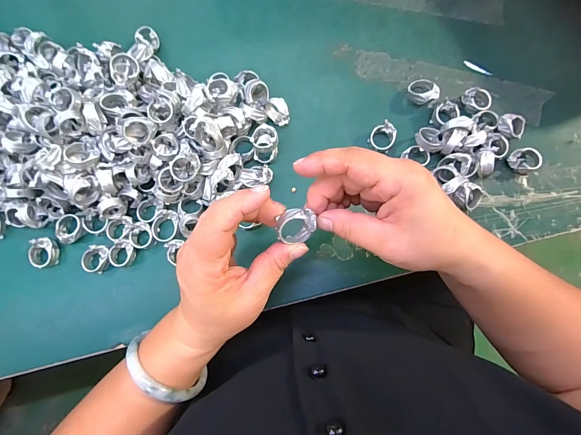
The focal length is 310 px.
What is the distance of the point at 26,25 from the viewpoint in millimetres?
380

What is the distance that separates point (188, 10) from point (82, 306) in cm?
35.1

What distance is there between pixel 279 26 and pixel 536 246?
1095 millimetres

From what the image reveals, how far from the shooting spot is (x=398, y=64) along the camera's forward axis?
0.34 m

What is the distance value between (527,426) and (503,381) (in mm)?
33

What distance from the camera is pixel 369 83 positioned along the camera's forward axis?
34.2 cm

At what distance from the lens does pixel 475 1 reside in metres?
0.35

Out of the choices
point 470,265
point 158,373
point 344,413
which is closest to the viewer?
point 344,413

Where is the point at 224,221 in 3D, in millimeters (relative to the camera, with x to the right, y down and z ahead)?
(-38, 2, 181)

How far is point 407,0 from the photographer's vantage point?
35.8cm

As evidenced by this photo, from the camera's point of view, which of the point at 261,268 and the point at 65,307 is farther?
the point at 65,307

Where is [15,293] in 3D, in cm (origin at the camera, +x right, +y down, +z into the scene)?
(-28.0, 7.8, 31.9)

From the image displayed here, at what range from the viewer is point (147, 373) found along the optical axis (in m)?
0.23

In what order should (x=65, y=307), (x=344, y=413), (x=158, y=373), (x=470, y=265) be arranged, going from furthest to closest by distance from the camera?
(x=65, y=307)
(x=158, y=373)
(x=470, y=265)
(x=344, y=413)

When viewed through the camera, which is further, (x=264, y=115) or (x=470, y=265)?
(x=264, y=115)

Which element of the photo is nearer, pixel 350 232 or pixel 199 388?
pixel 350 232

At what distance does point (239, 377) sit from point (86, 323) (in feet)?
0.60

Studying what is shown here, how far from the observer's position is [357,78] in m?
0.34

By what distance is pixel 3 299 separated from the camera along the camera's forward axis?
318mm

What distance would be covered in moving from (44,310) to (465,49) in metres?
0.52

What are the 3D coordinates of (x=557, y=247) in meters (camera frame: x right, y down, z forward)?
(0.864, 0.099, 0.991)

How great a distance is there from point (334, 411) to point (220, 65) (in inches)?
13.89

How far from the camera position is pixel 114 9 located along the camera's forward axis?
0.38m
